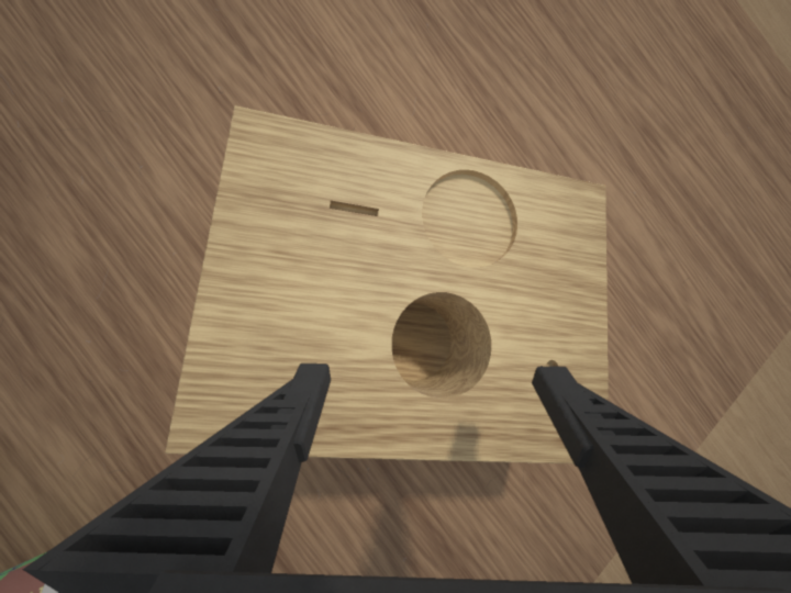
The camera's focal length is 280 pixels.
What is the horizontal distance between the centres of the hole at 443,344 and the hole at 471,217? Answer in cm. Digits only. 6.5
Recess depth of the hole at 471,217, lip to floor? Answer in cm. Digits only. 0.5
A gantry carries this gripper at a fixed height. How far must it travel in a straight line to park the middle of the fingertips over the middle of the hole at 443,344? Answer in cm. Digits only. 1.9
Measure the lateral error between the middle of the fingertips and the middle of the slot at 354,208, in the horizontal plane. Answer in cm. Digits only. 7.6
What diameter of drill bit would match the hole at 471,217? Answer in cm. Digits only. 5.2
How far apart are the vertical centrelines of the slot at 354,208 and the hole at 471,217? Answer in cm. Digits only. 5.9
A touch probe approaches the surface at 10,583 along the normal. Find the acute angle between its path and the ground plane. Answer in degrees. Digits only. 26
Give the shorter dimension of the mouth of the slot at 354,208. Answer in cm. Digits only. 0.4
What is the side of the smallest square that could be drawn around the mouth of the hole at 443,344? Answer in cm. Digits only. 4.9
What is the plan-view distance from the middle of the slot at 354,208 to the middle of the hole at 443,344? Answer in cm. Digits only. 7.6
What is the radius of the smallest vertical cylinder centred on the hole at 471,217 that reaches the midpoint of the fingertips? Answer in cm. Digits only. 7.9
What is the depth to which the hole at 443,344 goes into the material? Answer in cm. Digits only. 5.3
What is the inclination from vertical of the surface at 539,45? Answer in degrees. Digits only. 90
